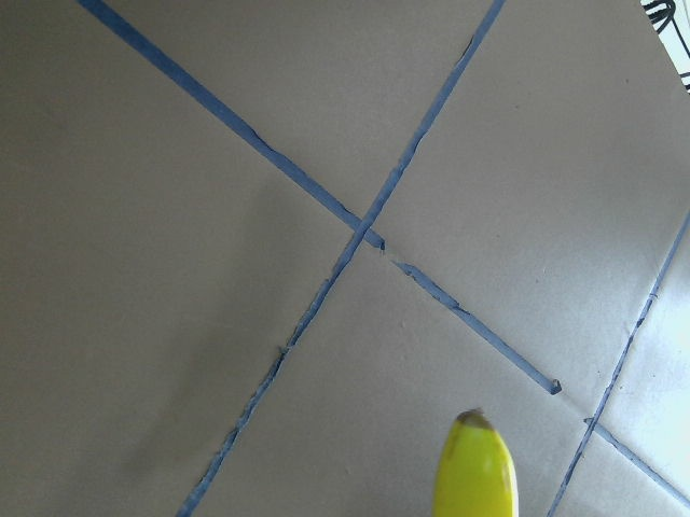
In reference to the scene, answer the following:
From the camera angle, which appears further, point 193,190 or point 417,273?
point 417,273

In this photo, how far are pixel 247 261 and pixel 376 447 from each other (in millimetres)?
195

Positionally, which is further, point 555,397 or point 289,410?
point 555,397

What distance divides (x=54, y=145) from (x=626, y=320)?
1.953ft

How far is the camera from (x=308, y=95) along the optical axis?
13.83 inches

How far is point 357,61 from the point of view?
1.207ft

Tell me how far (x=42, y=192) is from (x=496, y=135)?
0.355 metres

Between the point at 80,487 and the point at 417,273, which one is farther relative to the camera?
the point at 417,273

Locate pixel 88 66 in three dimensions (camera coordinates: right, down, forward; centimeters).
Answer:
(-14.4, -11.0, 28.1)

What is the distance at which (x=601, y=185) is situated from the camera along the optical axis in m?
0.533

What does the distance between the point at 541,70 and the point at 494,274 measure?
19.6 centimetres

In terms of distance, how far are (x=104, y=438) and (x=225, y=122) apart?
0.694 feet

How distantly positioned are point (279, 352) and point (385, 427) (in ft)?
0.403

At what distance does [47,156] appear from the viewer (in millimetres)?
275

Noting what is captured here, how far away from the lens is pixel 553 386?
1.736 ft

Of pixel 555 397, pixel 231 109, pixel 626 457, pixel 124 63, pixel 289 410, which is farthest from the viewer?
pixel 626 457

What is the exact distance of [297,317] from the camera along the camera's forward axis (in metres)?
0.365

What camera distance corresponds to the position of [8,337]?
10.83 inches

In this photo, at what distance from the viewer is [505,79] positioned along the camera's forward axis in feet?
1.462

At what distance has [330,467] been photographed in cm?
39.4

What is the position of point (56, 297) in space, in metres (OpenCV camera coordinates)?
(-0.164, 0.021, 0.285)

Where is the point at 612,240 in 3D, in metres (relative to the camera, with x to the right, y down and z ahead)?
(0.297, -0.023, 0.556)

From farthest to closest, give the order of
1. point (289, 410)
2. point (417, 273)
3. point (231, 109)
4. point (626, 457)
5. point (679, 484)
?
point (679, 484) > point (626, 457) > point (417, 273) > point (289, 410) > point (231, 109)
